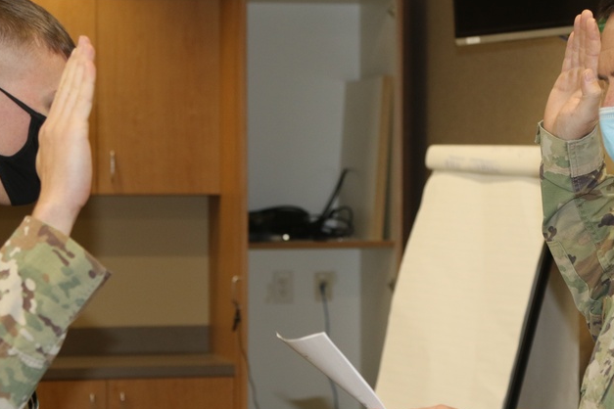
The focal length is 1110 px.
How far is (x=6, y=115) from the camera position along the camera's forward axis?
1663mm

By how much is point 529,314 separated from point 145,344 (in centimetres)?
230

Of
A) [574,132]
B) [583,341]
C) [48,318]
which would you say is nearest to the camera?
[48,318]

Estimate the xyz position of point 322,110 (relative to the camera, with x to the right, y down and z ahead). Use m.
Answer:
(0.07, -0.40, 4.69)

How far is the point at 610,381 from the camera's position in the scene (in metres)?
1.57

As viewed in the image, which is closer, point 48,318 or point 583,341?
point 48,318

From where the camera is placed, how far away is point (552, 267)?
9.38 feet

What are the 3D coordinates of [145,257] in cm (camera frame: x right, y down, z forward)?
(-68, 22, 468)

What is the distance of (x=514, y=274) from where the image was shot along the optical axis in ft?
9.21

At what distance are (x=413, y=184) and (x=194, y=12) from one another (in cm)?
109

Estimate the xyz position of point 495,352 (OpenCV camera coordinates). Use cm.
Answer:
(48, 38, 279)

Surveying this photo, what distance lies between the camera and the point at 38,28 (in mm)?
1716

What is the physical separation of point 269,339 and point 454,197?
1.75 m

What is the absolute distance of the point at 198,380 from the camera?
4.18 m

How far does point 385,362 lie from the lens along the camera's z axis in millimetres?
3141

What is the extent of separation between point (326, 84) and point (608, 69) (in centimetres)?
302

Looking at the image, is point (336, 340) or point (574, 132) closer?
point (574, 132)

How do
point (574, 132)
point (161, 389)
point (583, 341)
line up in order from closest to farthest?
point (574, 132) < point (583, 341) < point (161, 389)

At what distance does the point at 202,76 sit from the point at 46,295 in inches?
125

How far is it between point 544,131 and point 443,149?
1.19 m

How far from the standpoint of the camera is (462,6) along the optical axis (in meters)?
3.26

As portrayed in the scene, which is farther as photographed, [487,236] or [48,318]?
[487,236]

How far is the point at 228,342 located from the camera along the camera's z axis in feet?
14.1
